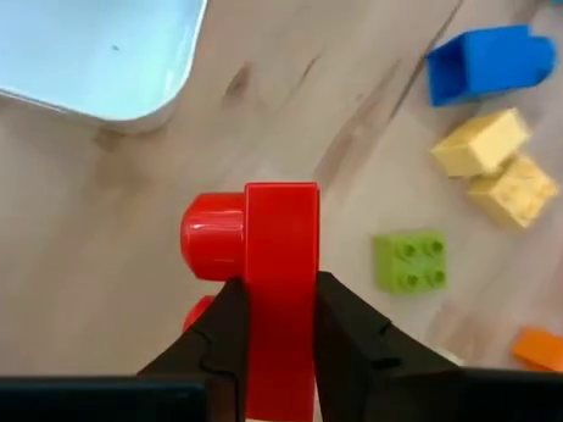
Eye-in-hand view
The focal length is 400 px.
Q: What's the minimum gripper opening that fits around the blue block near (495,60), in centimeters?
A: Maybe 3.2 cm.
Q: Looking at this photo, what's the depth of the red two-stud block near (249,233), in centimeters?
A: I'd estimate 10.3 cm.
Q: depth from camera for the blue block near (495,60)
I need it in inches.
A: Roughly 7.9 in.
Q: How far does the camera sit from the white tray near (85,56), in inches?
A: Roughly 7.8 in.
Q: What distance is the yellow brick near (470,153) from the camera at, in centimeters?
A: Close to 20.4 cm.
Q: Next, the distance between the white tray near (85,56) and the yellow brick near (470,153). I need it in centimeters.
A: ~20.4 cm
